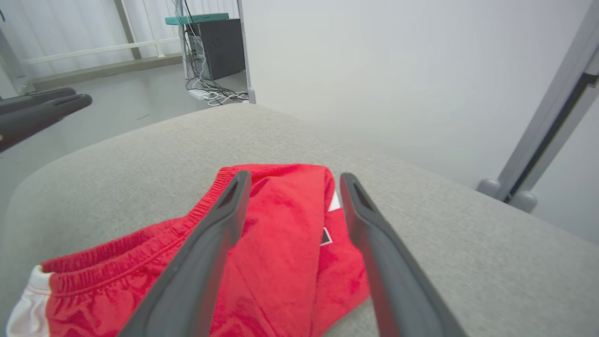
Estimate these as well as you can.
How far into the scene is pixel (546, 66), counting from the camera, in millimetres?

385 mm

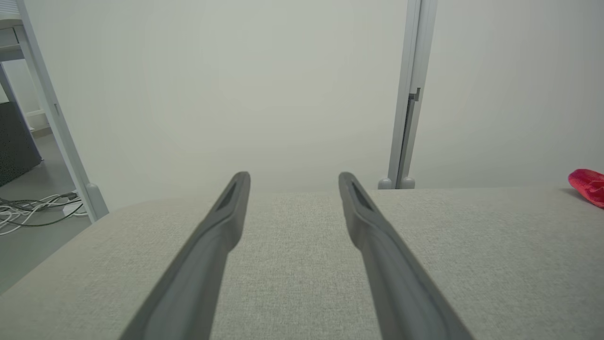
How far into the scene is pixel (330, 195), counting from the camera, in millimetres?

406 mm

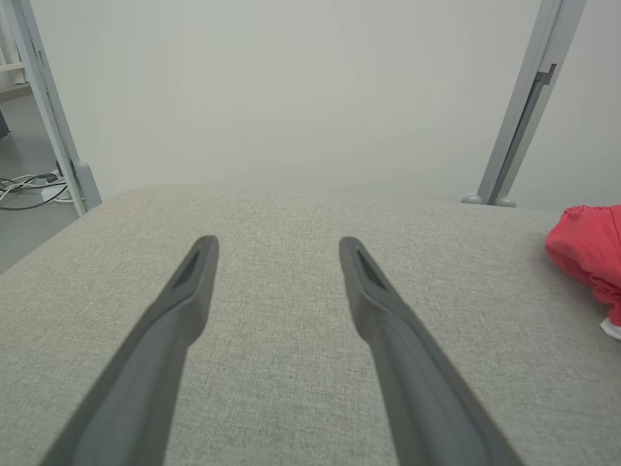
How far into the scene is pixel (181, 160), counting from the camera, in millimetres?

757 mm

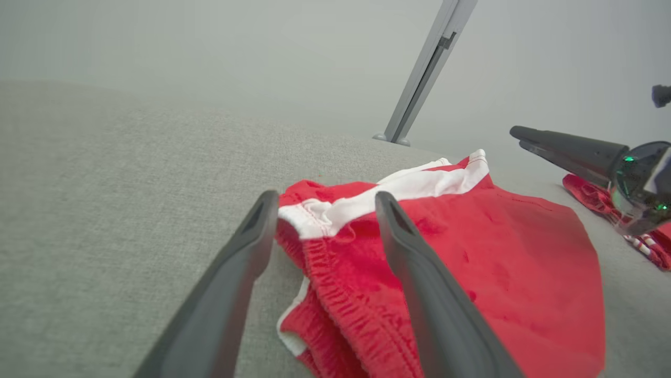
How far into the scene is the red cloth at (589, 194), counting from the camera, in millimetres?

381 mm

